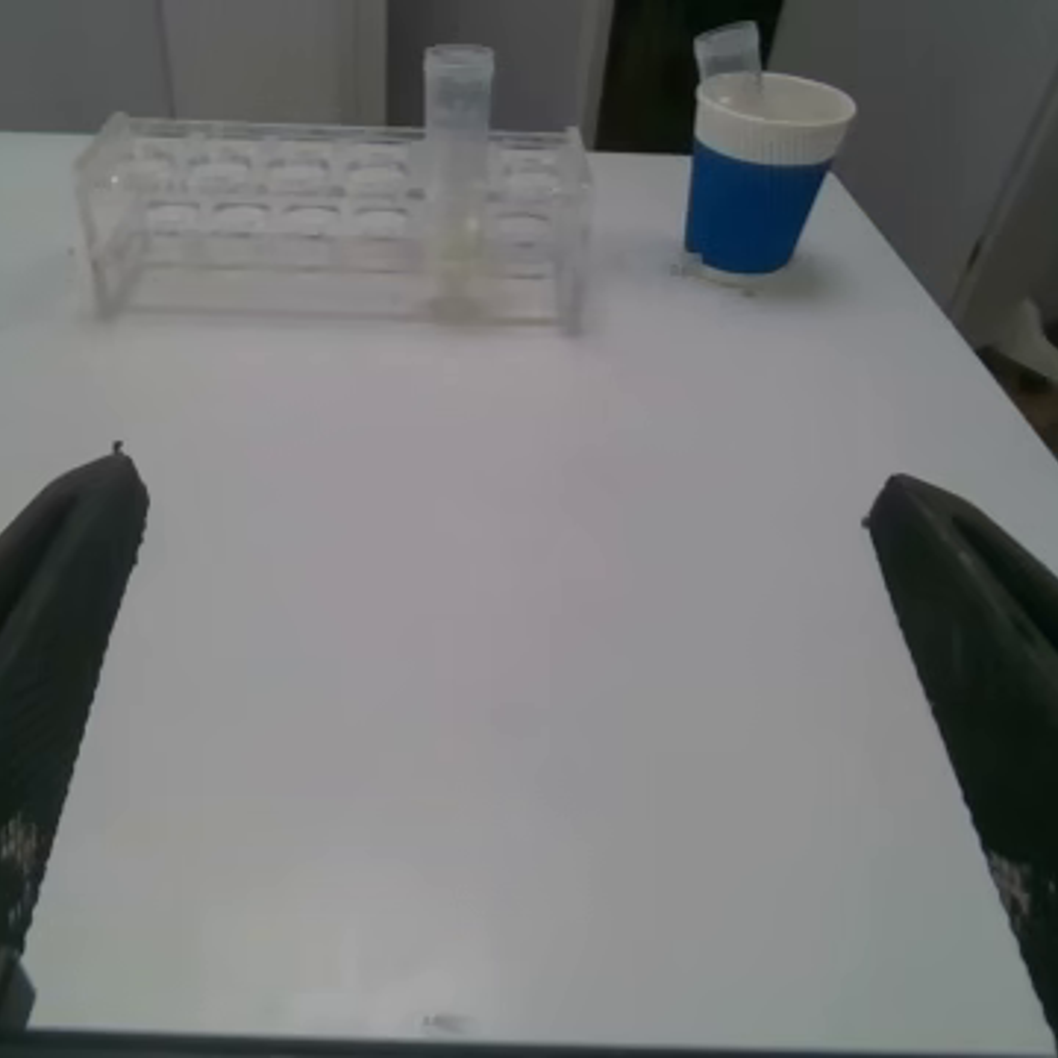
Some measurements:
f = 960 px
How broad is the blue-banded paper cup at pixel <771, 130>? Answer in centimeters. Looks like 6.4 cm.
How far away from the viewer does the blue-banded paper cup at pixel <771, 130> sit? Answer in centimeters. Maybe 45.3 cm.
